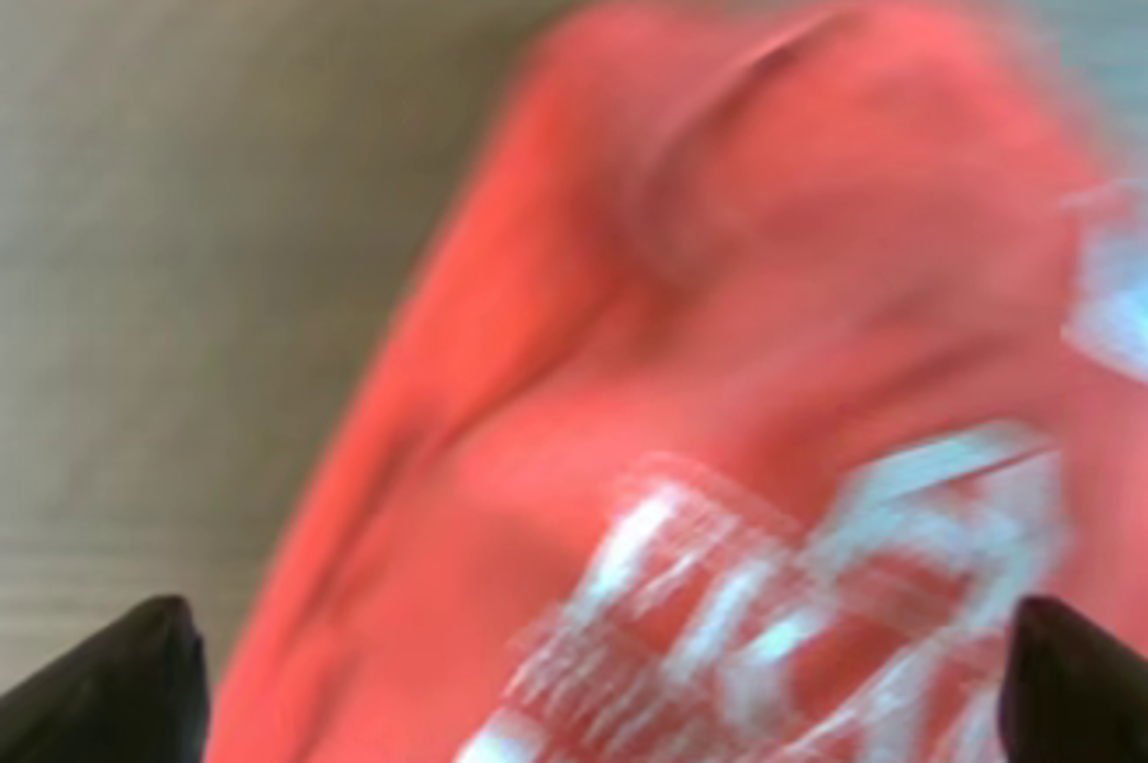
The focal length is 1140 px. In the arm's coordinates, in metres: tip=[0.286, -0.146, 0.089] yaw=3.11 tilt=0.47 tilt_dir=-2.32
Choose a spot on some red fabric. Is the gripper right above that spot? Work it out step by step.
Red fabric: at (624, 586)
Spot straight below the gripper: (419, 394)
Gap right in the image: about 0.032 m
Gap up in the image: about -0.032 m
Image right, in the arm's axes = (cos(yaw), sin(yaw)) = (cos(3.11), sin(3.11)) = (-1.000, 0.032)
Image up, in the arm's axes = (-sin(yaw), cos(yaw)) = (-0.032, -1.000)
Move = gap right * image right + gap up * image up = 0.032 * (-1.000, 0.032) + (-0.032) * (-0.032, -1.000) = (-0.031, 0.033) m
Target = tip + move = (0.286, -0.146) + (-0.031, 0.033) = (0.255, -0.113) m
Length of the move = sqrt((-0.031)^2 + 0.033^2) = 0.045 m
Lined up (within 0.02 m)? 0.045 >= 0.02, so no
